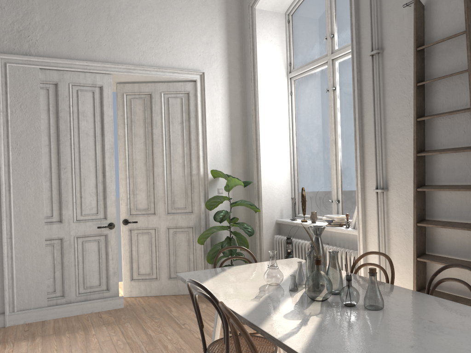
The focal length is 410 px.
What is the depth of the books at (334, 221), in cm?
453.3
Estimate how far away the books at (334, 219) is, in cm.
452.6
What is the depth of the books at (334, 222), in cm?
453.6
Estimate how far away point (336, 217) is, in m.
4.508
